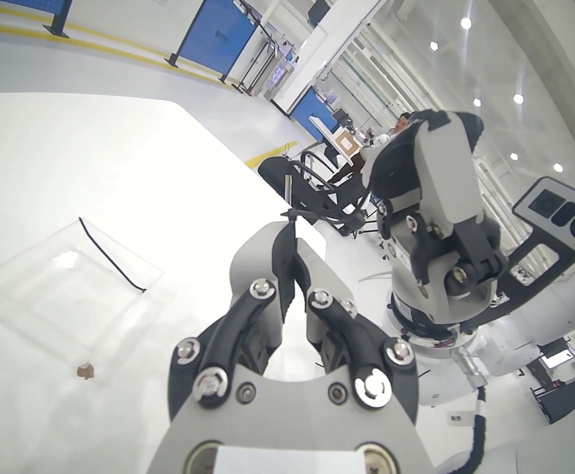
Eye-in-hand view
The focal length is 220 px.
Estimate the camera's range to the point at column 109, row 309. Answer in inches. Just the number.

8

Of the two, the white sticker @ column 292, row 465 and the point at column 455, row 165, which one is farther back?

point at column 455, row 165

How far from the point at column 376, row 248 is the white sticker @ column 292, row 465 (inches)? Just the number.

157

Quick sanity check: the point at column 434, row 267 more than 6.5 in out from the camera?

No

